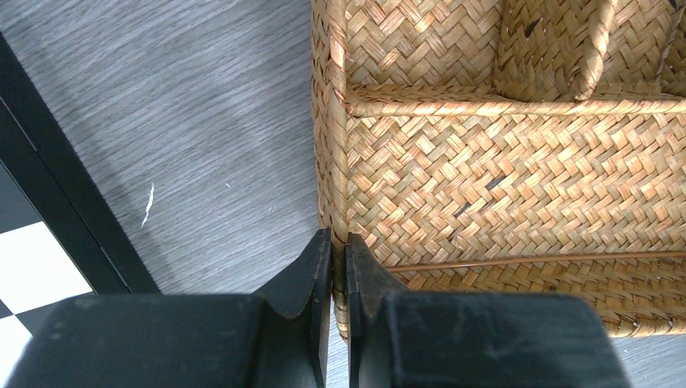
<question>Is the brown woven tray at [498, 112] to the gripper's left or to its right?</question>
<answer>right</answer>
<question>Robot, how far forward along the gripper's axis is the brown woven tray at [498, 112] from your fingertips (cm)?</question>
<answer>~1 cm</answer>
